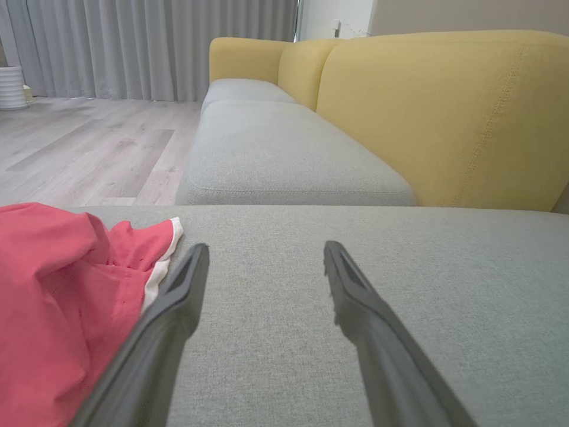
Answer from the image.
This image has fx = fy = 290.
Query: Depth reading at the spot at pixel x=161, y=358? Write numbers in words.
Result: sixty-two millimetres
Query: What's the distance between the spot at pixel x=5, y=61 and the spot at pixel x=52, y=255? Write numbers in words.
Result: three thousand five hundred ninety-one millimetres
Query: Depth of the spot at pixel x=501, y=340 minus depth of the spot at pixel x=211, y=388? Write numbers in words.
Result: sixty-two millimetres
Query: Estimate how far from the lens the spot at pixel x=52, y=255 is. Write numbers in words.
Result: one hundred sixty-four millimetres
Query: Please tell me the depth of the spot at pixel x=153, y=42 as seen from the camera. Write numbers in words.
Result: three thousand one hundred twenty-one millimetres
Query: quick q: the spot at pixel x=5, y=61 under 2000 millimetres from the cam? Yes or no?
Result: no
